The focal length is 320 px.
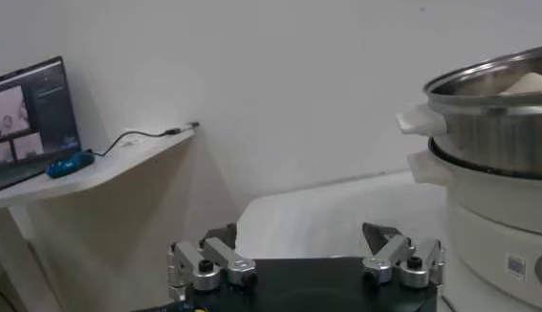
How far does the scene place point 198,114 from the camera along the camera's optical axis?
0.770 meters

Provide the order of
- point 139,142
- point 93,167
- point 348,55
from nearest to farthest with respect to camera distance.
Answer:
1. point 93,167
2. point 348,55
3. point 139,142

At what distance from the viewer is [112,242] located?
940mm

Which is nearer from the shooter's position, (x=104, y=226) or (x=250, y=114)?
(x=250, y=114)

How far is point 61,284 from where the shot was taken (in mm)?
1043

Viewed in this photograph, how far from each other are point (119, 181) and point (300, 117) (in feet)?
1.746

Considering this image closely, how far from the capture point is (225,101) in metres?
0.745

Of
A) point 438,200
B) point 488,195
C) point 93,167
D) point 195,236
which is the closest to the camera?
point 488,195

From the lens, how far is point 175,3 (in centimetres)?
70.2

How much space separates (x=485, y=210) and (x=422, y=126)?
10.4cm

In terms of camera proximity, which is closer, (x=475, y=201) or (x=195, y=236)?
(x=475, y=201)

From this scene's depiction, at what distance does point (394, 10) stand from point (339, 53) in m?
0.130

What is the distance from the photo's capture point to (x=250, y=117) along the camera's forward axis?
741mm

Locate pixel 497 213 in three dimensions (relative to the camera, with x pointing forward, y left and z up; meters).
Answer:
(0.293, -0.219, -0.056)

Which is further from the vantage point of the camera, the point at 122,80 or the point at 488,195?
the point at 122,80

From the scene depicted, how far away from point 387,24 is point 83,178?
613mm

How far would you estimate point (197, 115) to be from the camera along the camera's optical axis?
0.771 metres

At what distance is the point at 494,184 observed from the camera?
0.912 ft

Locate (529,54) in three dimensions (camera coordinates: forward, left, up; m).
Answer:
(0.415, -0.357, 0.141)

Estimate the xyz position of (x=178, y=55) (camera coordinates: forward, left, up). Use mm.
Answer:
(738, 215, 234)

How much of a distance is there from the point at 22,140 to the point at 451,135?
99.1cm

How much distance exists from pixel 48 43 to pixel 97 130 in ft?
0.799

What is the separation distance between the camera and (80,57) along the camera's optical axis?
80.1 centimetres
